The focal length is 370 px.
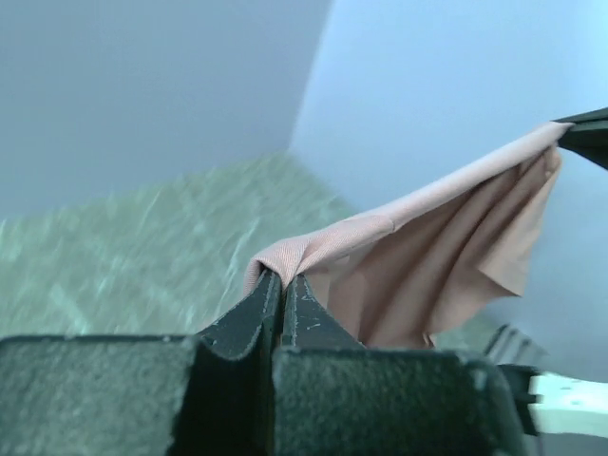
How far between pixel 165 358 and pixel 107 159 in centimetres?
75.8

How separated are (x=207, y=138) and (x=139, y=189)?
0.186 m

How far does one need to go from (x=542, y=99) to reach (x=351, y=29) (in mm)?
421

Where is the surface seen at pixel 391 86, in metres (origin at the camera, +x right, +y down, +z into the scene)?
(0.193, -0.311, 0.802)

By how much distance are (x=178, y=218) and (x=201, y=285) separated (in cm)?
17.0

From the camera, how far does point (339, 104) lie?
0.908 metres

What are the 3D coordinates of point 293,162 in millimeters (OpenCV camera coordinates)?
(-27, -187, 1030)

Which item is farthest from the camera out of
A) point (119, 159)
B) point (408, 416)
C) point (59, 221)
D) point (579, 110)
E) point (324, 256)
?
point (119, 159)

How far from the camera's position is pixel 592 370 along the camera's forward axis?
71.0 centimetres

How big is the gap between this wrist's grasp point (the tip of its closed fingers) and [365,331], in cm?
14.0

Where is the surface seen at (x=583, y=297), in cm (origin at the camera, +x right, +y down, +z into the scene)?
(52.0, 12.5, 67.9)

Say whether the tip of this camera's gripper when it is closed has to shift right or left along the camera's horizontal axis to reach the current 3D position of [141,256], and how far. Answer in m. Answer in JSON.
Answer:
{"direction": "left", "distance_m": 0.278}

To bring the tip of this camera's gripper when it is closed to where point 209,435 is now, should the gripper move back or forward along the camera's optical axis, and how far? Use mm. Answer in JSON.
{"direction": "back", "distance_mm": 104}

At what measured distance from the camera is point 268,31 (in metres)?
0.756

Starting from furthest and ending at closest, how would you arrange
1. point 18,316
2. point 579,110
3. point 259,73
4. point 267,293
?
point 259,73, point 579,110, point 18,316, point 267,293

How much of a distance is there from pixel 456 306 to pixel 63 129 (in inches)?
25.13

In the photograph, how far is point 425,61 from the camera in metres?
0.739

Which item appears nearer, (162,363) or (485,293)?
(162,363)

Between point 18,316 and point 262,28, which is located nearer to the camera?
point 18,316

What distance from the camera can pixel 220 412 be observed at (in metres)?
0.050

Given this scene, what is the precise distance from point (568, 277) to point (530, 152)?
54.5 centimetres

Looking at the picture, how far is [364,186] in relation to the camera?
93.5 cm

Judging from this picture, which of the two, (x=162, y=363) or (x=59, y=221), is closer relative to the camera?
(x=162, y=363)

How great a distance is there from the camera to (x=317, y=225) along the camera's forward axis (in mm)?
862

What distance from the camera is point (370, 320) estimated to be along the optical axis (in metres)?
0.266

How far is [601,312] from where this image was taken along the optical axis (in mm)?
668

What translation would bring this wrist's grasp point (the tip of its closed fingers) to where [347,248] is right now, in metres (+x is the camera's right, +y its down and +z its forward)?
(0.024, -0.010, 0.004)
